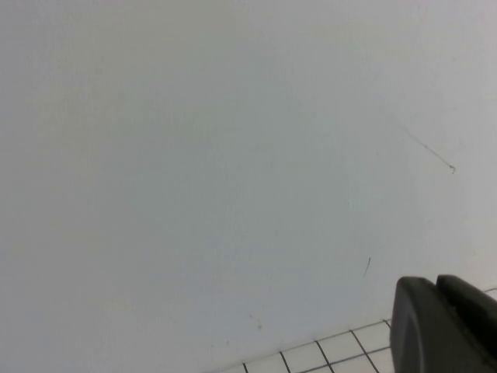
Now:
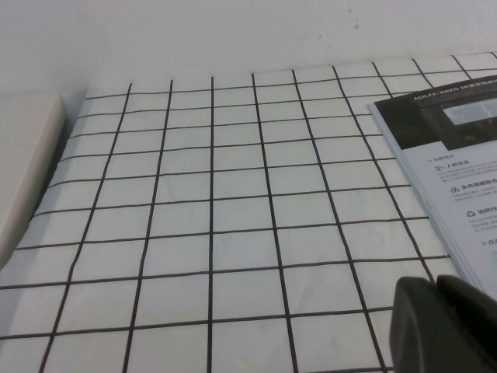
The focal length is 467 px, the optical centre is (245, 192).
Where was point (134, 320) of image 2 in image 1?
out of view
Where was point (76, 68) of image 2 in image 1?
out of view
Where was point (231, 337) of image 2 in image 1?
out of view
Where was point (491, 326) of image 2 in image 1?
on the gripper
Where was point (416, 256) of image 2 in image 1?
out of view
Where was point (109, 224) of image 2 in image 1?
out of view
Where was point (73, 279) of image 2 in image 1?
out of view
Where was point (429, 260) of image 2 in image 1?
out of view
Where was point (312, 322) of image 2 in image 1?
out of view
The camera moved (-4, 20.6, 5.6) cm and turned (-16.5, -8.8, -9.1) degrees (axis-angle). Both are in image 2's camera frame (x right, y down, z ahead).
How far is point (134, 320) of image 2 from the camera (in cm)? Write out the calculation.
In image 1: out of view, so can't triangulate
Depth ≈ 27.8 cm
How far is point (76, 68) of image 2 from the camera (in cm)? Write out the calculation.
In image 1: out of view, so can't triangulate
Depth ≈ 44.7 cm
